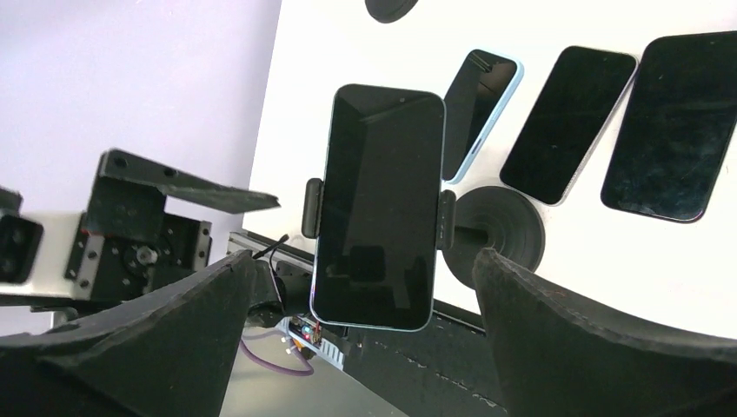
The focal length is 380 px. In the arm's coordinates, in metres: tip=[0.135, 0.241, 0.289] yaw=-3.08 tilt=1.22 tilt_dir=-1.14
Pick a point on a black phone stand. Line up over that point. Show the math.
Black phone stand: at (313, 190)
Spot straight below the gripper: (576, 261)
Offset right in the picture ≈ -0.070 m
Offset up in the picture ≈ 0.040 m
Picture right, in the arm's axes = (cos(yaw), sin(yaw)) = (cos(-3.08), sin(-3.08)) = (-0.998, -0.062)
Picture up, in the arm's axes = (-sin(yaw), cos(yaw)) = (0.062, -0.998)
Move = offset right · picture right + offset up · picture up = -0.070 · (-0.998, -0.062) + 0.040 · (0.062, -0.998) = (0.072, -0.036) m
Target = tip + move = (0.135, 0.241) + (0.072, -0.036) = (0.207, 0.205) m
Distance to move = √(0.072² + (-0.036)²) = 0.080 m
Lined up to begin with (within 0.02 m)? 0.080 ≥ 0.02, so no
